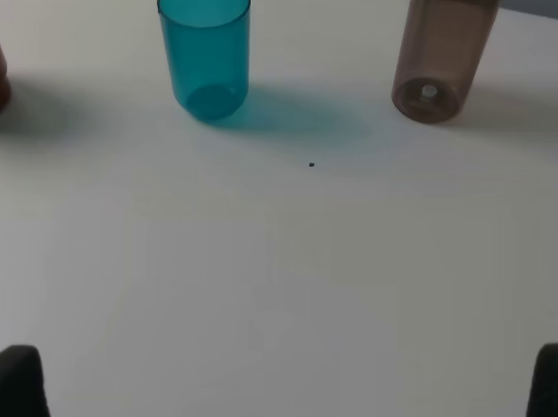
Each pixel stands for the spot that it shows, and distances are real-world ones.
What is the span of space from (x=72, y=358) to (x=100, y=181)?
5.41 inches

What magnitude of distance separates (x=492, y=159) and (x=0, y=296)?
1.202 feet

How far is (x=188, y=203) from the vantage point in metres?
0.451

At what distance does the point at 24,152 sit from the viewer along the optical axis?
0.469 m

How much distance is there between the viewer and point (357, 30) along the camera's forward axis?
58.2cm

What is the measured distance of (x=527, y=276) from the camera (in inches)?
16.95

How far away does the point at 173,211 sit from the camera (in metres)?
0.446

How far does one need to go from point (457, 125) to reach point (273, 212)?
0.175m

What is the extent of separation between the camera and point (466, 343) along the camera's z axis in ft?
1.305

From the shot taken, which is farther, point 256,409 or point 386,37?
point 386,37

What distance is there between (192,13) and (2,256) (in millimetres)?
230

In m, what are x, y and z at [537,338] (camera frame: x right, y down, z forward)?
(0.163, 0.082, 0.403)

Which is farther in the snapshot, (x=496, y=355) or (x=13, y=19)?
(x=13, y=19)

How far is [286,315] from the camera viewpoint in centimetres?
40.1

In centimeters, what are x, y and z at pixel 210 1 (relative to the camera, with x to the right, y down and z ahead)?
(-5.3, -16.0, 48.6)

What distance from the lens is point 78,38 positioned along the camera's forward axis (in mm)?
553

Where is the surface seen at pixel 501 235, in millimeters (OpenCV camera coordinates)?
(157, 19, 450)

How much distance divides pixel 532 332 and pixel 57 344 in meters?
0.295

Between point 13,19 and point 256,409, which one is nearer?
point 256,409

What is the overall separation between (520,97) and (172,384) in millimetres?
370

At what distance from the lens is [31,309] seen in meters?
0.394
